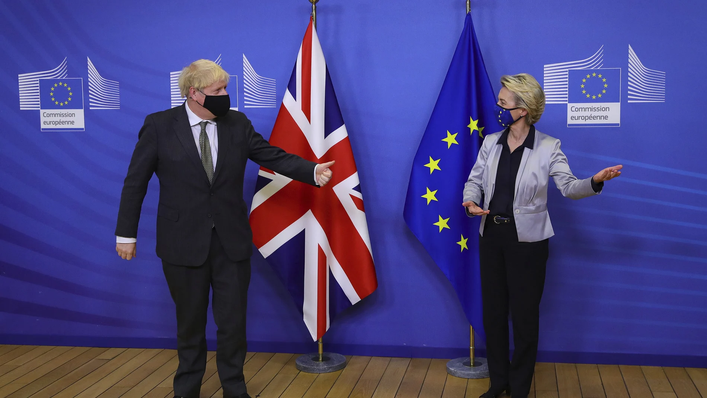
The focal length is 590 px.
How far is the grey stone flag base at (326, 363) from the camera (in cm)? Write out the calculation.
Edges: (295, 363), (347, 361)
Actual size ≈ 27.4 cm
Size in pixels = √((347 − 295)² + (363 − 361)²) = 52 px
Depth = focal length × actual size ÷ size in pixels = 590 × 27.4 ÷ 52 = 310.9 cm
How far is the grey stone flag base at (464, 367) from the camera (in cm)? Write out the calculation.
Edges: (446, 367), (487, 367)
Actual size ≈ 21.3 cm
Size in pixels = 487 − 446 = 41 px
Depth = focal length × actual size ÷ size in pixels = 590 × 21.3 ÷ 41 = 306.5 cm
